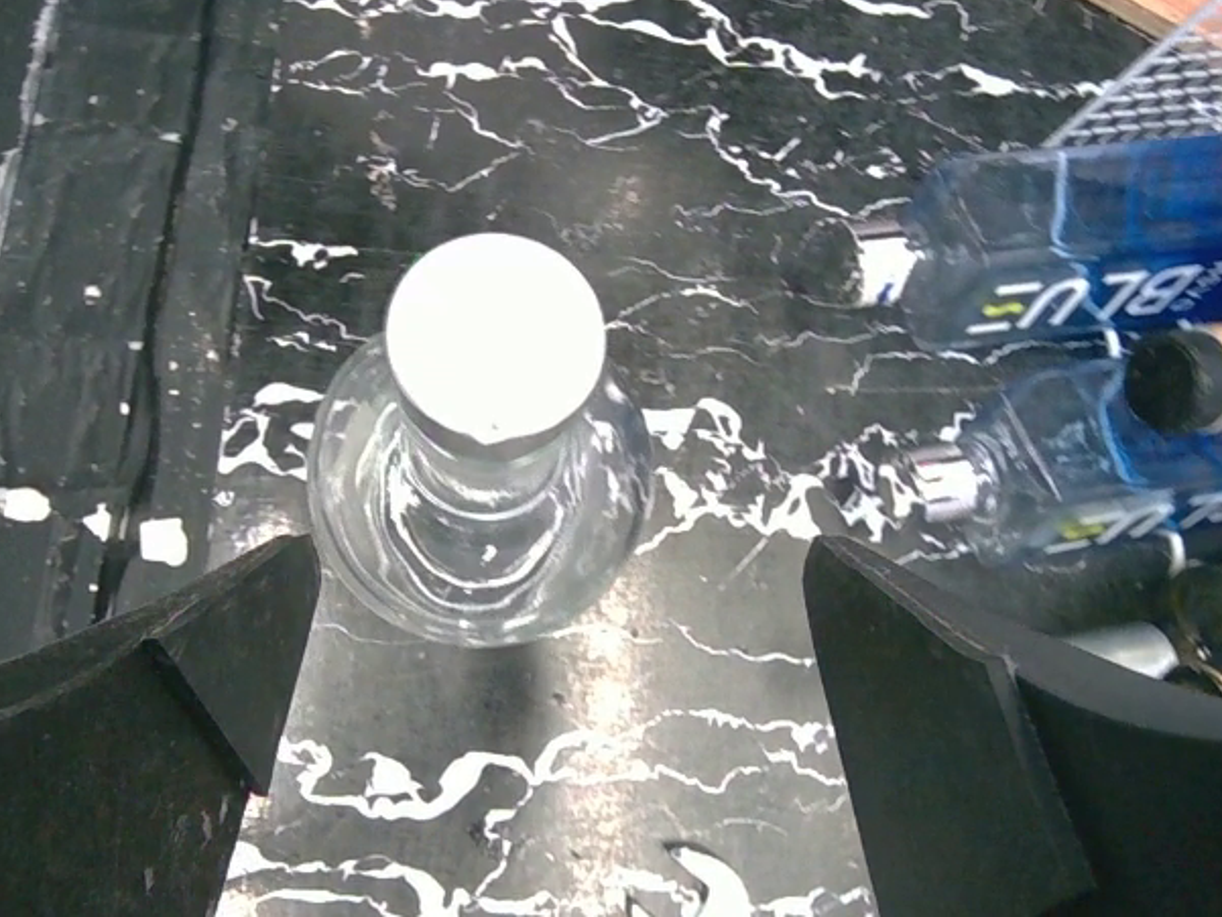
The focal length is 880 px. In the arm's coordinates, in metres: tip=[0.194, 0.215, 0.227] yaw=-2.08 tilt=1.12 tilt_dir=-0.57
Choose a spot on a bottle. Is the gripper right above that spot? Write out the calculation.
Bottle: at (482, 448)
Where the gripper would land: (489, 612)
Error right in the image ≈ -0.014 m
Error up in the image ≈ 0.013 m
Image right, in the arm's axes = (cos(yaw), sin(yaw)) = (cos(-2.08), sin(-2.08)) = (-0.487, -0.873)
Image up, in the arm's axes = (-sin(yaw), cos(yaw)) = (0.873, -0.487)
Move = error right × image right + error up × image up = -0.014 × (-0.487, -0.873) + 0.013 × (0.873, -0.487) = (0.018, 0.006) m
New position = tip + move = (0.194, 0.215) + (0.018, 0.006) = (0.212, 0.221) m
Distance to move = √(0.018² + 0.006²) = 0.019 m
Lined up (within 0.02 m)? 0.019 < 0.02, so yes
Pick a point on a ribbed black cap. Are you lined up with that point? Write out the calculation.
Ribbed black cap: at (1182, 383)
Where the gripper would land: (489, 612)
Error right in the image ≈ 0.177 m
Error up in the image ≈ 0.053 m
Image right, in the arm's axes = (cos(yaw), sin(yaw)) = (cos(-2.08), sin(-2.08)) = (-0.487, -0.873)
Image up, in the arm's axes = (-sin(yaw), cos(yaw)) = (0.873, -0.487)
Move = error right × image right + error up × image up = 0.177 × (-0.487, -0.873) + 0.053 × (0.873, -0.487) = (-0.040, -0.180) m
New position = tip + move = (0.194, 0.215) + (-0.040, -0.180) = (0.154, 0.035) m
Distance to move = √((-0.040)² + (-0.180)²) = 0.184 m
Lined up (within 0.02 m)? 0.184 ≥ 0.02, so no
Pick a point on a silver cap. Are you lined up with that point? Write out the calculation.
Silver cap: at (938, 464)
Where the gripper would land: (489, 612)
Error right in the image ≈ 0.164 m
Error up in the image ≈ 0.051 m
Image right, in the arm's axes = (cos(yaw), sin(yaw)) = (cos(-2.08), sin(-2.08)) = (-0.487, -0.873)
Image up, in the arm's axes = (-sin(yaw), cos(yaw)) = (0.873, -0.487)
Move = error right × image right + error up × image up = 0.164 × (-0.487, -0.873) + 0.051 × (0.873, -0.487) = (-0.035, -0.168) m
New position = tip + move = (0.194, 0.215) + (-0.035, -0.168) = (0.159, 0.047) m
Distance to move = √((-0.035)² + (-0.168)²) = 0.172 m
Lined up (within 0.02 m)? 0.172 ≥ 0.02, so no
